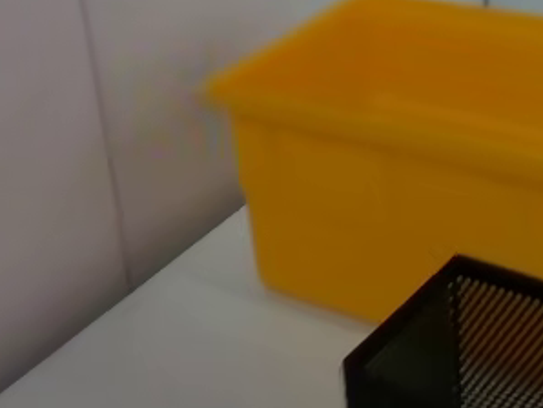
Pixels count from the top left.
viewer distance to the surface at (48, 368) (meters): 0.54
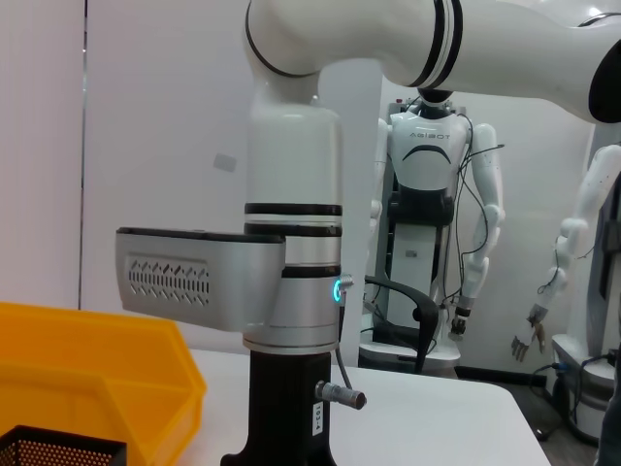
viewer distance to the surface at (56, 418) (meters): 0.43
